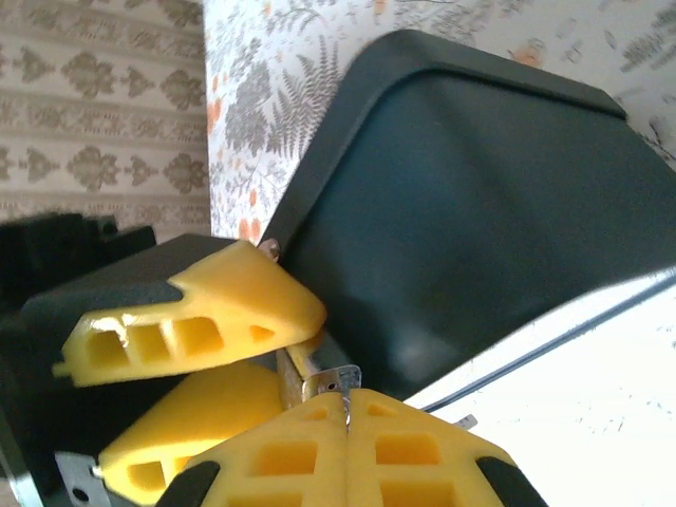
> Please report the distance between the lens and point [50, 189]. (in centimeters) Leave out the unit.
59.9
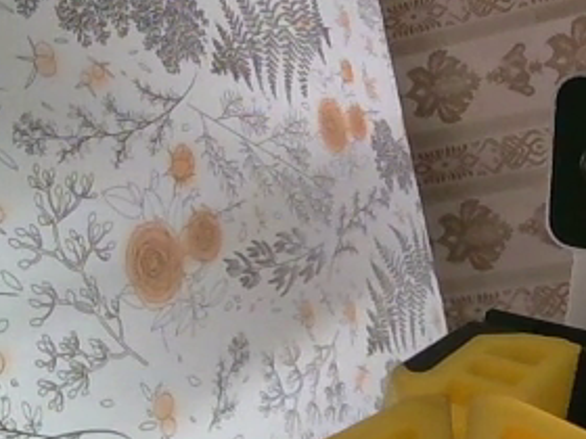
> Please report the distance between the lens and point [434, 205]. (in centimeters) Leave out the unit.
76.5
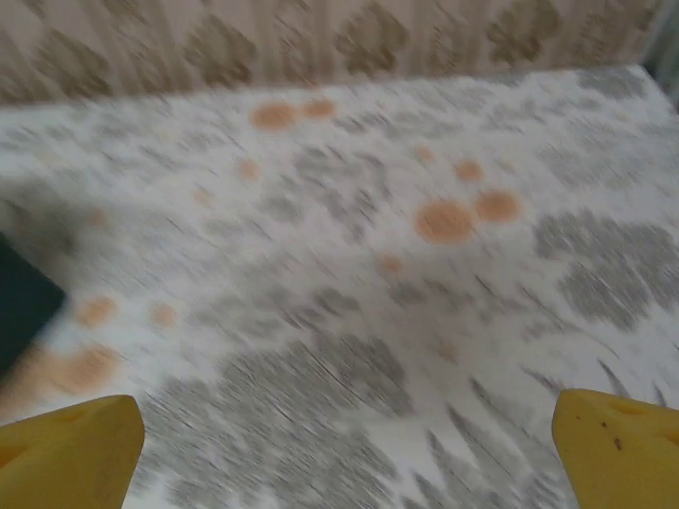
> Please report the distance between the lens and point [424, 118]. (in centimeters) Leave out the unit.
35.5
